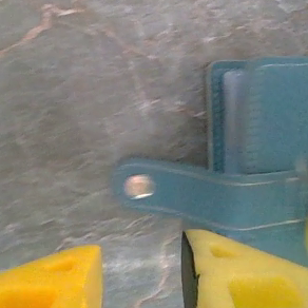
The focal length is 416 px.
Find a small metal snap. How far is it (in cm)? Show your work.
Pixel: (139, 185)
Endpoints: (123, 186), (153, 186)
Apparent span = 153 − 123 = 30 px
Physical span ≈ 1.2 cm
Depth = focal length × physical span ÷ apparent span = 416 × 1.2 ÷ 30 = 16.6 cm
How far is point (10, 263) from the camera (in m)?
0.160
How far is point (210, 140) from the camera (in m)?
0.177
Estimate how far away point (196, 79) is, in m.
0.176
